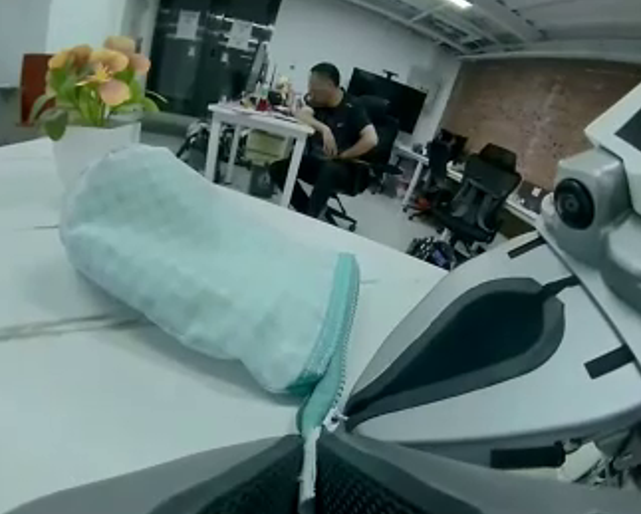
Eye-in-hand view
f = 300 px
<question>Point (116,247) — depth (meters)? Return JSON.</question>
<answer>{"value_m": 0.132}</answer>
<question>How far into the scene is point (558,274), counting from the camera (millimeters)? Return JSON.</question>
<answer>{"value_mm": 96}</answer>
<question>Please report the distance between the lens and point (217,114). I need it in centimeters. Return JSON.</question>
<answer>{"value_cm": 154.8}</answer>
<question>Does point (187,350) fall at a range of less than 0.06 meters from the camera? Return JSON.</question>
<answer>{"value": false}</answer>
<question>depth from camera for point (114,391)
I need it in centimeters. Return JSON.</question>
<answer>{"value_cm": 10.3}</answer>
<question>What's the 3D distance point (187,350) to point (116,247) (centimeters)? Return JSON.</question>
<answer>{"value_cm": 6.3}</answer>
